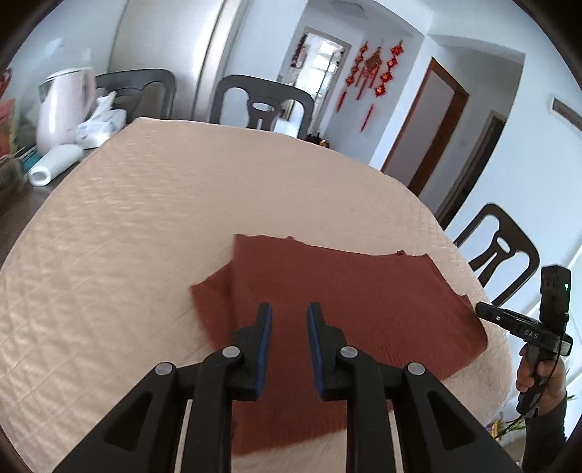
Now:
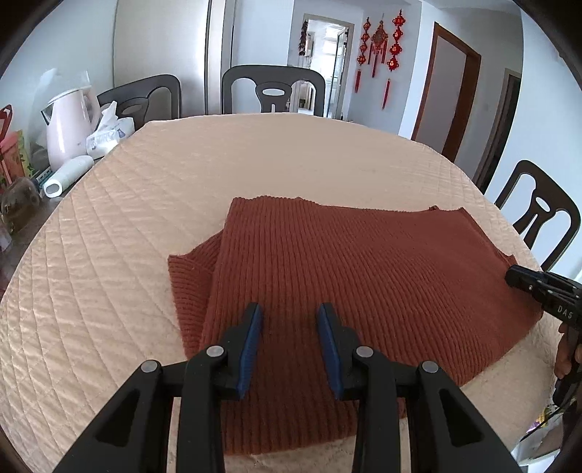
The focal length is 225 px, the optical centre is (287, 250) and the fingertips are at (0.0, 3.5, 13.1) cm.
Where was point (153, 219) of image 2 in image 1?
[156, 240]
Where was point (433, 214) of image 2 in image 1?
[400, 259]
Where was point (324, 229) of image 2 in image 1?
[311, 265]
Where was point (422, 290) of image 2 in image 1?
[389, 321]
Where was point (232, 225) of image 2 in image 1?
[237, 261]
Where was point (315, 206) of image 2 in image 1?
[303, 246]
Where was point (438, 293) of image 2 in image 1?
[401, 324]
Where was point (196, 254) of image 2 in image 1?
[209, 281]
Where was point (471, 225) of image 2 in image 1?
[431, 270]
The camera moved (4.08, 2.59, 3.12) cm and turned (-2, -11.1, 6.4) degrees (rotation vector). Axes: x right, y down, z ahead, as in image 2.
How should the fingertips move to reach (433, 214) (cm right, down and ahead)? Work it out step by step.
In image 1: (400, 259)
Lens distortion: too large to triangulate
Depth ≈ 23.0 cm
Right of the camera ≈ 17.8 cm
Down from the camera ≈ -4.3 cm
Offset = (right, down, depth) − fingertips = (17.8, -4.3, 23.0) − (0.0, 3.5, 13.1) = (17.8, -7.8, 9.9) cm
Would the fingertips close on that exact spot? no
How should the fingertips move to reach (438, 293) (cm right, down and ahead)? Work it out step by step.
In image 1: (401, 324)
Lens distortion: too large to triangulate
Depth ≈ 13.6 cm
Right of the camera ≈ 11.1 cm
Down from the camera ≈ 3.2 cm
Offset = (right, down, depth) − fingertips = (11.1, 3.2, 13.6) − (0.0, 3.5, 13.1) = (11.1, -0.3, 0.5) cm
Would the fingertips close on that exact spot? no
